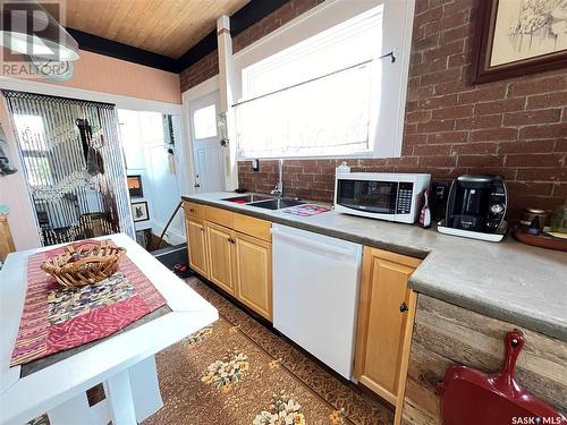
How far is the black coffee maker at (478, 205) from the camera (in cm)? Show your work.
Endpoints: (446, 205), (507, 205)
Real size: about 27.5 cm
Apparent size = 507 - 446 = 61 px
Focal length: about 240 px
Depth = focal length * real size / apparent size = 240 * 27.5 / 61 = 108.2 cm
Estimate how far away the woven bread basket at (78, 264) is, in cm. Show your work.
Endpoints: (41, 268), (125, 251)
Real size: about 35.2 cm
Apparent size = sqrt((125 - 41)^2 + (268 - 251)^2) = 86 px
Depth = focal length * real size / apparent size = 240 * 35.2 / 86 = 98.2 cm
